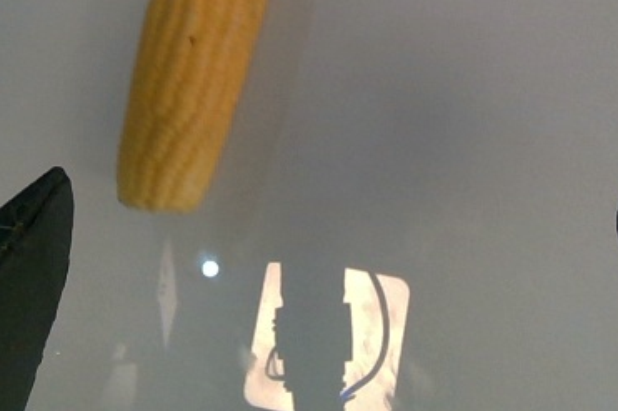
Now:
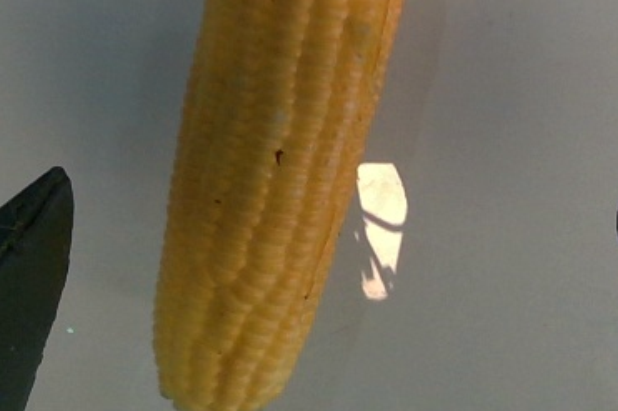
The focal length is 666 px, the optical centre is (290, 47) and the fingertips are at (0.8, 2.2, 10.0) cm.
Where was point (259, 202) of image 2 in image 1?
[180, 67]
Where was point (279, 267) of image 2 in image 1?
[191, 108]
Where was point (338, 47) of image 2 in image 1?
out of view
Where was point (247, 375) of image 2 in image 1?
[170, 178]
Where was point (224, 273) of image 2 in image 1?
[158, 109]
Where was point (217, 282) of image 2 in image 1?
[154, 115]
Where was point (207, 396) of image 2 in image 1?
[145, 193]
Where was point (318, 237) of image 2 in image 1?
[216, 95]
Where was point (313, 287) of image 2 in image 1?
[215, 130]
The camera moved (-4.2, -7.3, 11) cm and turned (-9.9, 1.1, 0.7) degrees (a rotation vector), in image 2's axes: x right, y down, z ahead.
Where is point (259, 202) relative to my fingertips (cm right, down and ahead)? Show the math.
Match in image 1: (180, 67)
Lens distortion: small
Without the rotation = (180, 67) rotated by (9.9, -1.1, -0.7) degrees = (165, -47)
Shift in y = -47 - 202 = -249 px
Pixels from centre = -47 - 47 = -94 px
Depth = (focal length * move down - pixels from centre * move ahead) / shift = (666 * (-7.3) - (-94) * 11) / (-249) = (-4861.8 - (-1034)) / (-249) = -3827.8 / (-249) = 15.4 cm
Right of the camera = (x - centre x) * depth / focal length = (259 - 290) * 15.4 / 666 = -0.7 cm
Down from the camera = (y - centre y) * depth / focal length = (202 - 47) * 15.4 / 666 = 3.6 cm
From the fingertips = (right, down, depth) - fingertips = (-0.7, 3.6, 15.4) - (0.8, 2.2, 10.0) = (-1.5, 1.4, 5.4) cm
Between the fingers? no
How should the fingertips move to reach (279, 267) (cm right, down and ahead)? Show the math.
Match in image 1: (191, 108)
Lens distortion: small
Without the rotation = (191, 108) rotated by (9.9, -1.1, -0.7) degrees = (178, -6)
Shift in y = -6 - 267 = -273 px
Pixels from centre = -6 - 47 = -53 px
Depth = (focal length * move down - pixels from centre * move ahead) / shift = (666 * (-7.3) - (-53) * 11) / (-273) = (-4861.8 - (-583)) / (-273) = -4278.8 / (-273) = 15.7 cm
Right of the camera = (x - centre x) * depth / focal length = (279 - 290) * 15.7 / 666 = -0.3 cm
Down from the camera = (y - centre y) * depth / focal length = (267 - 47) * 15.7 / 666 = 5.2 cm
From the fingertips = (right, down, depth) - fingertips = (-0.3, 5.2, 15.7) - (0.8, 2.2, 10.0) = (-1.1, 3.0, 5.7) cm
Between the fingers? no
